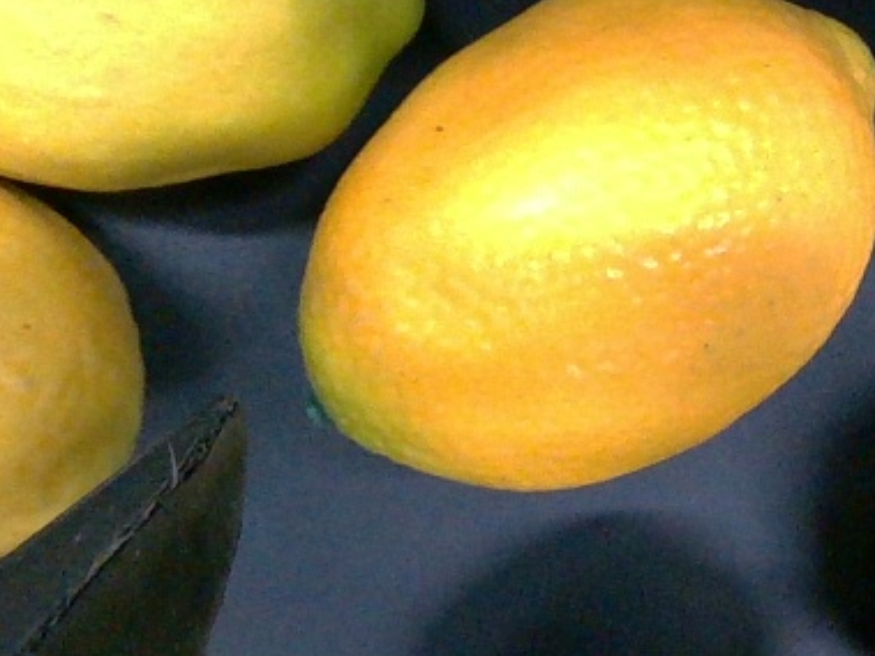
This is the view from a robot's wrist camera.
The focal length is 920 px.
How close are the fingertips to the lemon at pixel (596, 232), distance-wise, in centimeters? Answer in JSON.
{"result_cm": 2.3}

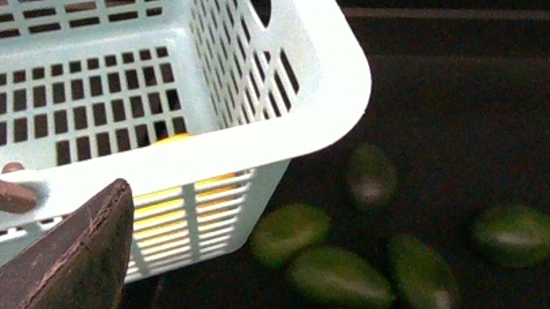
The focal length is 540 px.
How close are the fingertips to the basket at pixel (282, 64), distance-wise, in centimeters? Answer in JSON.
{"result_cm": 15.7}

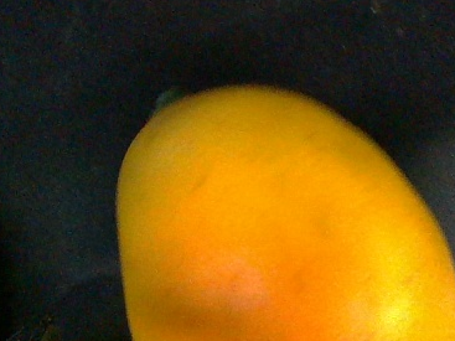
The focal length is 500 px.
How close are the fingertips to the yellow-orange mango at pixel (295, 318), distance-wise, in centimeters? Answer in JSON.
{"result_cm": 2.8}

